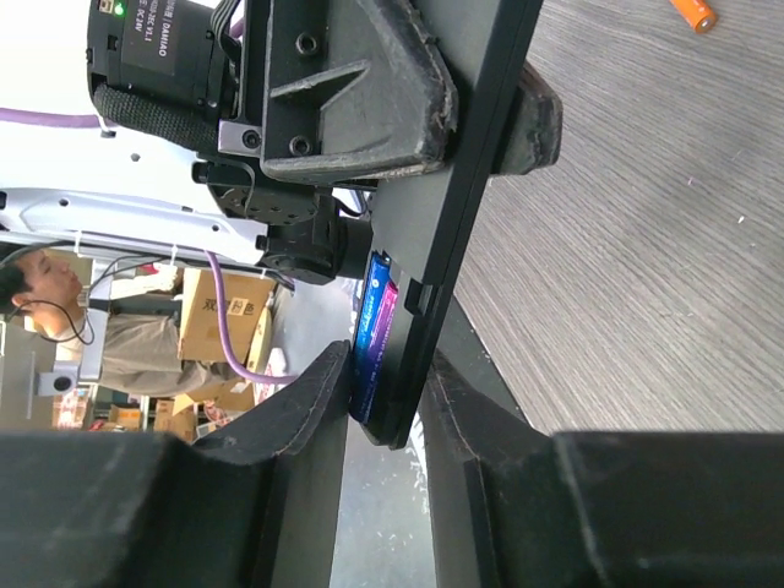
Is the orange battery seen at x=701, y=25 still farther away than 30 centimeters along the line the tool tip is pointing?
Nope
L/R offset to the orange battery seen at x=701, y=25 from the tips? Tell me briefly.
Measured left/right from the fingertips, the orange battery seen at x=701, y=25 sits 16.0 centimeters right.
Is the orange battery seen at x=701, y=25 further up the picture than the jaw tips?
Yep.
